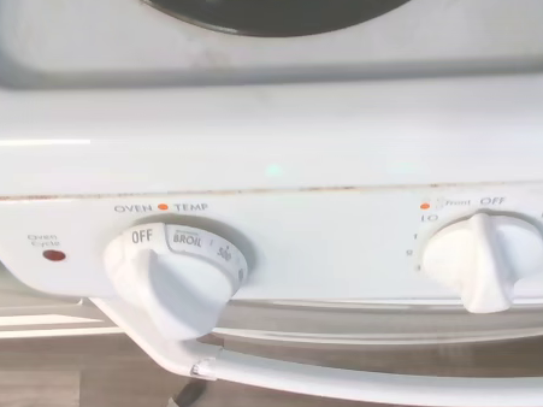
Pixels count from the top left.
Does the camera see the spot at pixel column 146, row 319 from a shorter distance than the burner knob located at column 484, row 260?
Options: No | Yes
No
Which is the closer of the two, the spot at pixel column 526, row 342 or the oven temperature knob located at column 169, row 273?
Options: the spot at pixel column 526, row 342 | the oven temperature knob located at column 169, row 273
the oven temperature knob located at column 169, row 273
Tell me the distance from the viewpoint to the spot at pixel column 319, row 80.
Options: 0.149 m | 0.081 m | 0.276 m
0.276 m
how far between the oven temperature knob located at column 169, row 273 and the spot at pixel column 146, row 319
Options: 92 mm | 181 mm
92 mm
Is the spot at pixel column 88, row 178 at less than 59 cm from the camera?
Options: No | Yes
Yes
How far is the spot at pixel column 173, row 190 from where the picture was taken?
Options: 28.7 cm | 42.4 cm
28.7 cm
